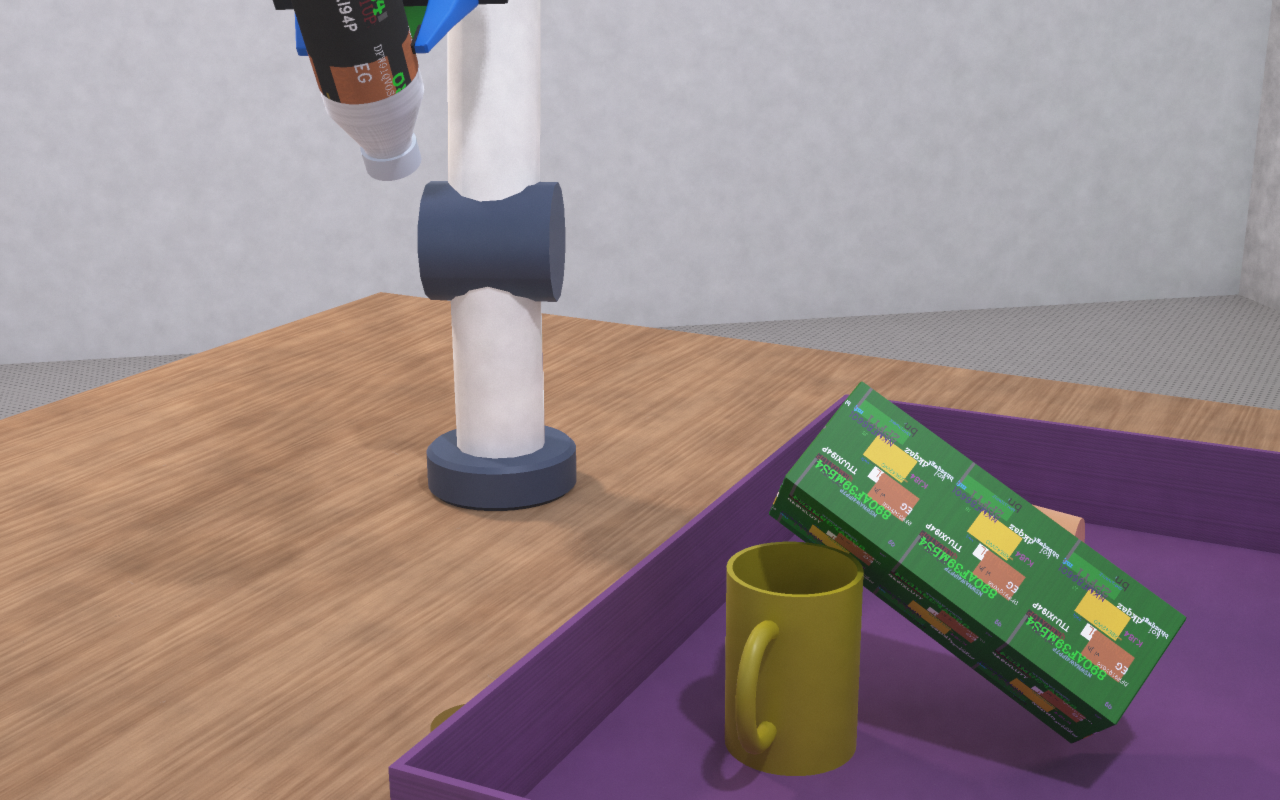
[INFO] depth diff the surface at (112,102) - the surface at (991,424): 2827 millimeters.
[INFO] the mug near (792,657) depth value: 762 millimeters.
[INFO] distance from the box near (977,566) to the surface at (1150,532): 378 millimeters.
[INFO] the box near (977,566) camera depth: 764 millimeters.
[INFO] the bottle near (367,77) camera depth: 743 millimeters.
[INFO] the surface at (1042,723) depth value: 832 millimeters.
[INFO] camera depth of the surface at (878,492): 775 millimeters.
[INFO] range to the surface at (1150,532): 1088 millimeters.
